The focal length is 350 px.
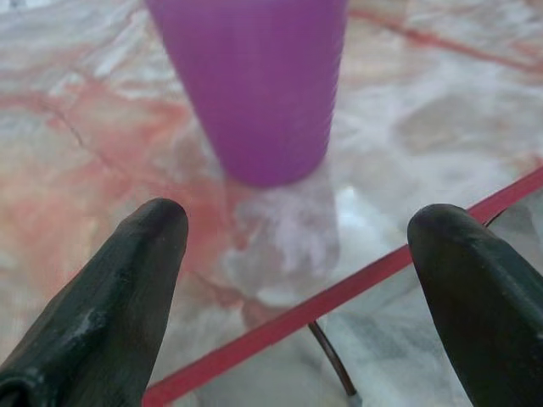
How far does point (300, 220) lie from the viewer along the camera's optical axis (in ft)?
0.458

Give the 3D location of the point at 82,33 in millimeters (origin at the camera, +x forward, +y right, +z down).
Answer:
(385, -213, -188)

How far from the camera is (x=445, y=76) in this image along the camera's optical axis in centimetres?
20.5

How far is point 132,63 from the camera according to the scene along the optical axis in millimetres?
293

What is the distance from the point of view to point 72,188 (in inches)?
6.97

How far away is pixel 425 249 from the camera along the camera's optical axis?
0.089 m

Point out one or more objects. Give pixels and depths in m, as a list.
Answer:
- cup (255,85): 0.114 m

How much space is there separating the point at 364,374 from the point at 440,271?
2.529 feet

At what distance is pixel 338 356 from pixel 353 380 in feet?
0.187

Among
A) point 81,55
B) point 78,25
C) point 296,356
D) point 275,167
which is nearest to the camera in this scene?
point 275,167

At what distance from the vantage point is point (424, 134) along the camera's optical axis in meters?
0.167

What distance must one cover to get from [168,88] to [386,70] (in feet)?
0.492

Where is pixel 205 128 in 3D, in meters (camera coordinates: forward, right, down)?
(0.144, -0.028, -0.030)

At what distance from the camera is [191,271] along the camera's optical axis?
0.129m

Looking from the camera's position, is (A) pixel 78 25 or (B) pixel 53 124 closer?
(B) pixel 53 124

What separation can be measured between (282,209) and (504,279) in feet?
0.300

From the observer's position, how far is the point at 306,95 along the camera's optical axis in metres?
0.126
